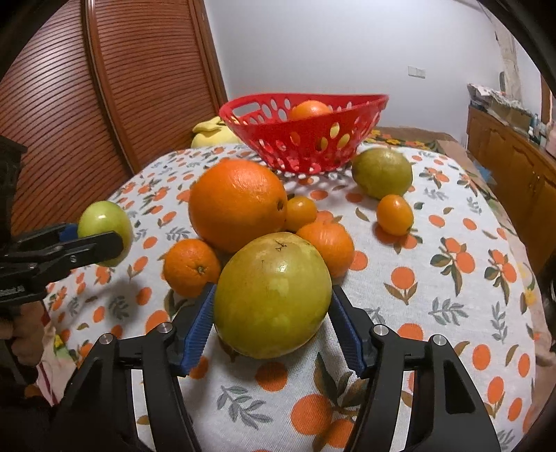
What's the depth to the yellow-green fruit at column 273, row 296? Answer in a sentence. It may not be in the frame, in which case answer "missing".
The estimated depth of the yellow-green fruit at column 273, row 296 from the camera is 8.9 cm.
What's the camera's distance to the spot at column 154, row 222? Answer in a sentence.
The camera depth at the spot at column 154, row 222 is 26.6 cm.
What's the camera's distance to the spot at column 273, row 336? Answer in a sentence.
The spot at column 273, row 336 is at a depth of 8.7 cm.
